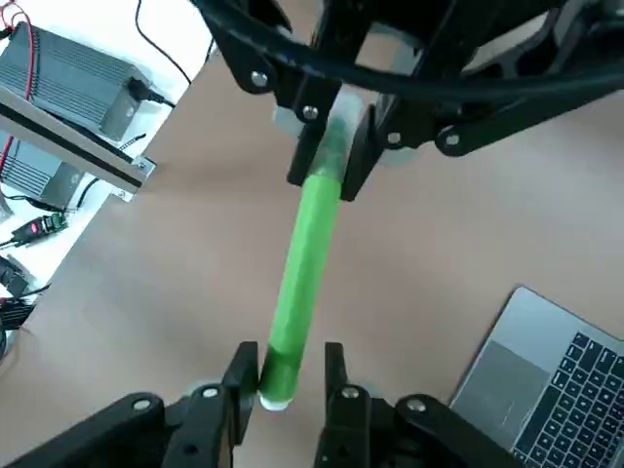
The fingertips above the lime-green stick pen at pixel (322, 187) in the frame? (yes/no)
no
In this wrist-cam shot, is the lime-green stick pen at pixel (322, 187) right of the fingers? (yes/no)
yes
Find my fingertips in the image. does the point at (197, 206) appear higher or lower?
higher
